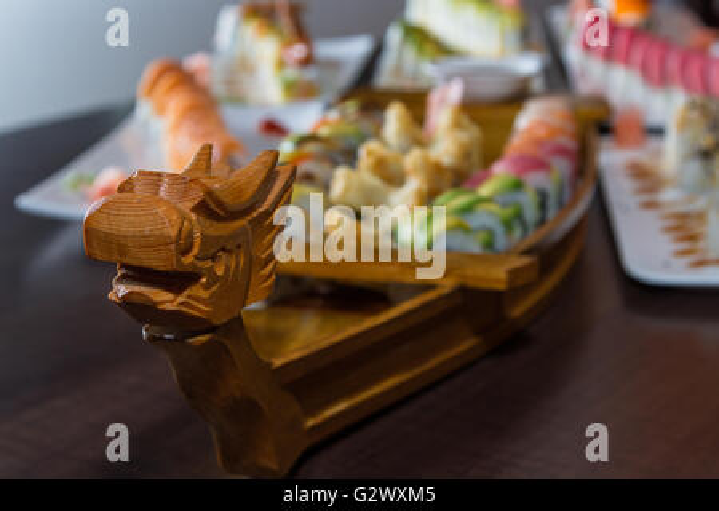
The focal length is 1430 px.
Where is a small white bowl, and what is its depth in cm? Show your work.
Pixel: (491, 75)
Edge pixels: (430, 74), (540, 72)
Apparent size = √((540 - 430)² + (74 - 72)²) = 110 px
Physical size ≈ 10.7 cm
Depth = focal length × physical size / apparent size = 1430 × 10.7 / 110 = 139.1 cm
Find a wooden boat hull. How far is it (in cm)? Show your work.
Pixel: (347, 364)
Edge pixels: (203, 415), (580, 249)
Apparent size = √((580 - 203)² + (415 - 249)²) = 412 px
Physical size ≈ 26.8 cm
Depth = focal length × physical size / apparent size = 1430 × 26.8 / 412 = 93.0 cm
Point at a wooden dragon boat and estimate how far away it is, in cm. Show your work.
Pixel: (304, 318)
Edge pixels: (112, 299), (544, 304)
Apparent size = √((544 - 112)² + (304 - 299)²) = 432 px
Physical size ≈ 27.4 cm
Depth = focal length × physical size / apparent size = 1430 × 27.4 / 432 = 90.7 cm
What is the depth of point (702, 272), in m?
1.10
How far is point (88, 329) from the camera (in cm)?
106.1
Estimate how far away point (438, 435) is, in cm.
94.4
